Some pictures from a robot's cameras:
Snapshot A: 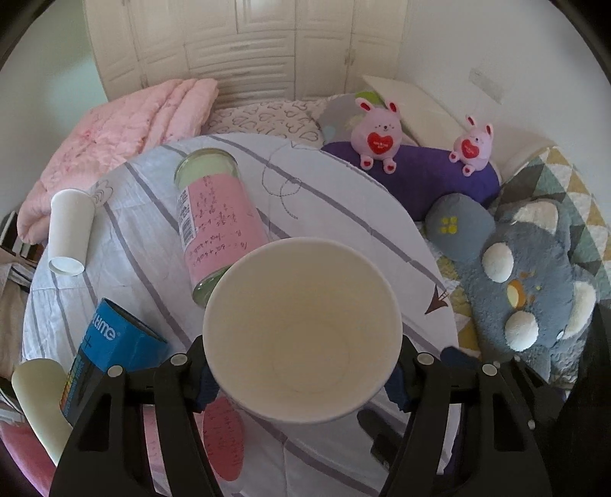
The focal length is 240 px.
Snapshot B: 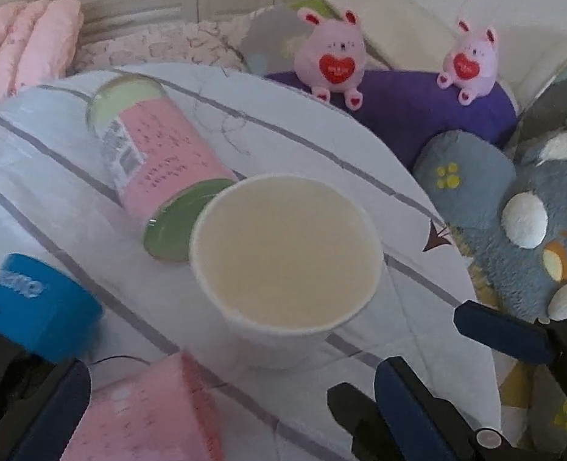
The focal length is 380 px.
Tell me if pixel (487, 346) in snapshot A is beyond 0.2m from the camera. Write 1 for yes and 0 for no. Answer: 1
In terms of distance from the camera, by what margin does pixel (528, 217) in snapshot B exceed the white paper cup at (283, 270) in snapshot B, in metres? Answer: Around 0.401m, I think.
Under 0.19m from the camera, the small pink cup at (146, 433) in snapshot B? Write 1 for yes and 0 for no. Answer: 1
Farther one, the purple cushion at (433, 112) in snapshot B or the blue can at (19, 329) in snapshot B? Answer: The purple cushion, I'd say.
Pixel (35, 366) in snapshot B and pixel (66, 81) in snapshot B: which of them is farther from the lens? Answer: The more distant is pixel (66, 81) in snapshot B.
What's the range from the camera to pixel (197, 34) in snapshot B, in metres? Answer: Approximately 1.247m.
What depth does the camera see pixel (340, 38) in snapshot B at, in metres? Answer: Pixel (340, 38) in snapshot B sits about 0.516m away.
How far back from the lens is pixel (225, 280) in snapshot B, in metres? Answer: Somewhere near 0.131m.
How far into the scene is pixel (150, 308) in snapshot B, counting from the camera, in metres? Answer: Its depth is about 0.206m.
